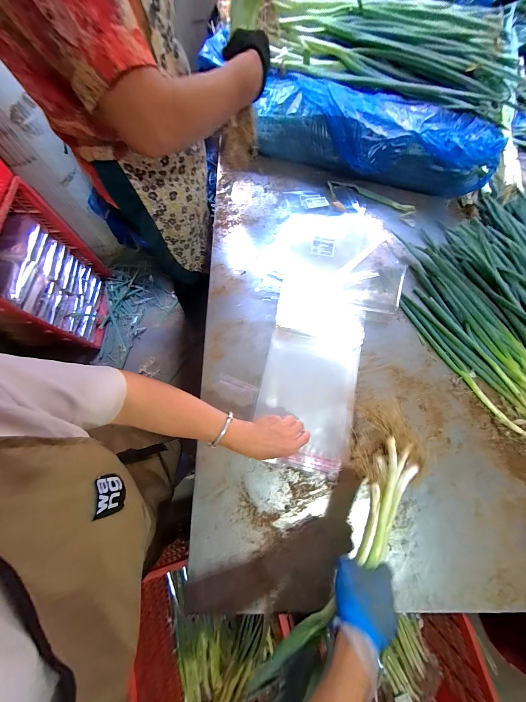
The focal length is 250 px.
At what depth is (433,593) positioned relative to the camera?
17.99 inches

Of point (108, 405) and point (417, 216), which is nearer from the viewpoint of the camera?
point (108, 405)

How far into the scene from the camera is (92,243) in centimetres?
142.1

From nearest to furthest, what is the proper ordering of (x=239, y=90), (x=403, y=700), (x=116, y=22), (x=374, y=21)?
(x=116, y=22), (x=239, y=90), (x=374, y=21), (x=403, y=700)

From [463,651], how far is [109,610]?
132.4 centimetres

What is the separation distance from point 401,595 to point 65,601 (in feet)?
1.796

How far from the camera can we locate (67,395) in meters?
0.260

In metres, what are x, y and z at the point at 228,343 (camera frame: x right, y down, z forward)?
(-0.083, -0.018, 0.596)

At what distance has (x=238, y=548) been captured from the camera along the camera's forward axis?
475 mm

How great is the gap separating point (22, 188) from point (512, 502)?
1.725 m

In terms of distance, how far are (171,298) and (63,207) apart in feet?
2.109

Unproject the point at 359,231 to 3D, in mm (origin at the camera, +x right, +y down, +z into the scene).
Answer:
(254, -313, 658)

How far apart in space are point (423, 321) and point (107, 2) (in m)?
0.736

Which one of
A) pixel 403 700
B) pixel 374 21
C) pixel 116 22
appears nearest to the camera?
pixel 116 22

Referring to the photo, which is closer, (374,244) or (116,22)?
(116,22)

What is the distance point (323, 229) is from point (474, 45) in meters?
0.561

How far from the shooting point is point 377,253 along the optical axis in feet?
2.140

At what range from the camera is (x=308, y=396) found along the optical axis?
1.792 feet

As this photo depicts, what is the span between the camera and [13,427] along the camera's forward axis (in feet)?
0.643

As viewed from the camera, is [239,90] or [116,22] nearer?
[116,22]

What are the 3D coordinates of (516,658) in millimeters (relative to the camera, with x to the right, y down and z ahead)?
(625, 757, 619)

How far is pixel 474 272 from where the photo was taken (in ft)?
2.008

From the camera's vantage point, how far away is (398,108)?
24.34 inches
